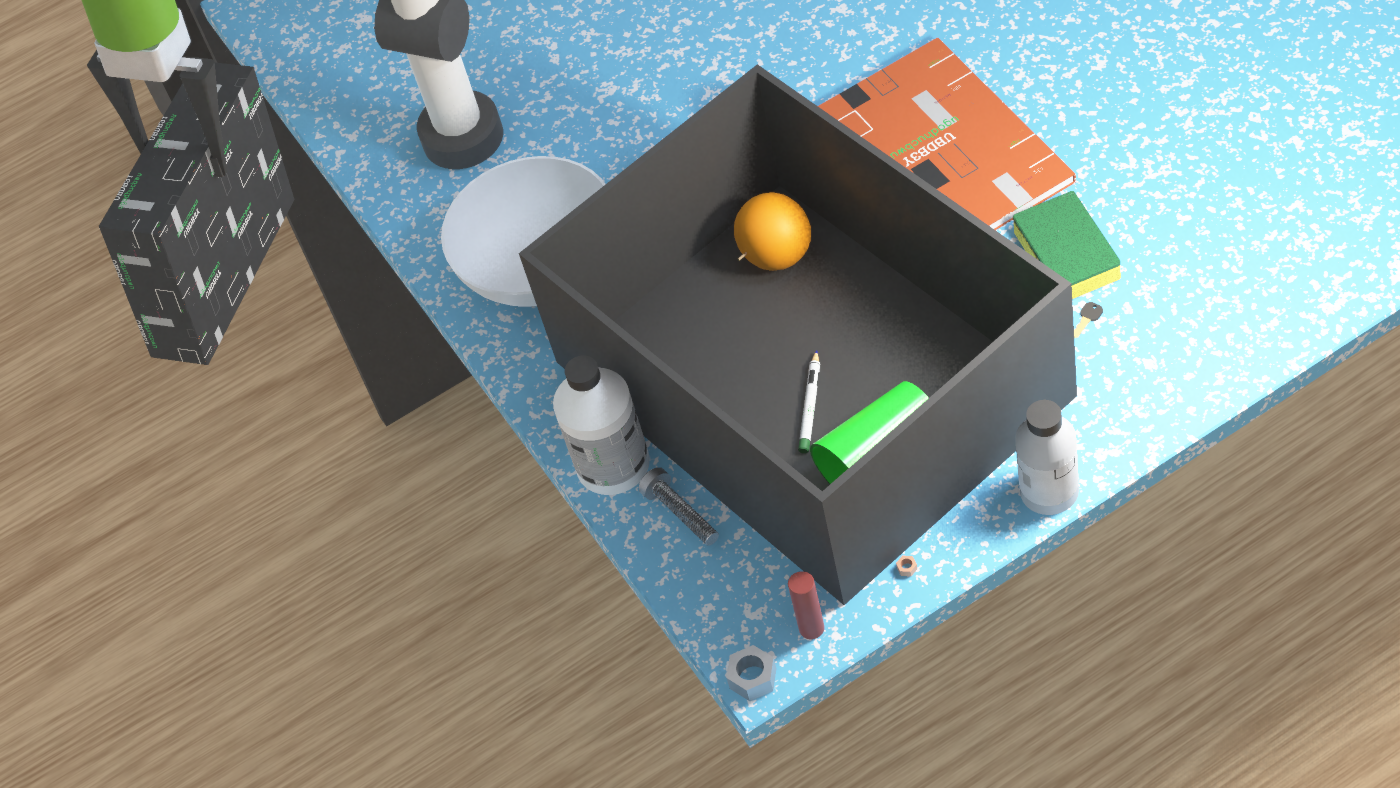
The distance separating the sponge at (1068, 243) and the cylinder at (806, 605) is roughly 0.47 meters.
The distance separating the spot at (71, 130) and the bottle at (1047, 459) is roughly 2.22 meters.
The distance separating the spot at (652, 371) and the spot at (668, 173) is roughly 0.25 meters.
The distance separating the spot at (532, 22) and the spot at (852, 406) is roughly 0.64 meters.
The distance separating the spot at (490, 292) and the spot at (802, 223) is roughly 0.31 meters.
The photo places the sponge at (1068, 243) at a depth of 2.27 meters.
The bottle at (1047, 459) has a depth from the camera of 2.07 meters.
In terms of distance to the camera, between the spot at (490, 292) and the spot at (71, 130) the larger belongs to the spot at (71, 130).
